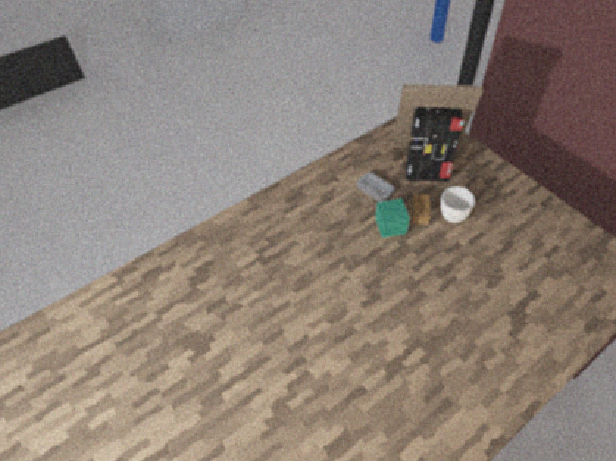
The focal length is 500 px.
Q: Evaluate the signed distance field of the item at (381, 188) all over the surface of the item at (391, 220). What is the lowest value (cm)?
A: 4
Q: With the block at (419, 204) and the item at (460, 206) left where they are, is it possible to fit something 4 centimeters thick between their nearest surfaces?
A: No.
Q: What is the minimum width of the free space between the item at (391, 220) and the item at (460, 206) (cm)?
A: 8
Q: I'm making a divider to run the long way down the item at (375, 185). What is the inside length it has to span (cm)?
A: 6
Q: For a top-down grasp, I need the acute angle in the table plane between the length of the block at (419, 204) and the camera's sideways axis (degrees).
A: 82
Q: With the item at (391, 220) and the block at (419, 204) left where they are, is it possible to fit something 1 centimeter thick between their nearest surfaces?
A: Yes.
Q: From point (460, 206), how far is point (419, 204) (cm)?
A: 9
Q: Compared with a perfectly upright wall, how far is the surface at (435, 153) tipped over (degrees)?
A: 0
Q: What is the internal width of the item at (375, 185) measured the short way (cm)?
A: 3
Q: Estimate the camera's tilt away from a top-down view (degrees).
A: 38
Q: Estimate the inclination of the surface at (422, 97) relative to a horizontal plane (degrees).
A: 72
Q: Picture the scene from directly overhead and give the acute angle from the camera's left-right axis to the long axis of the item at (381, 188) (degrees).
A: 43
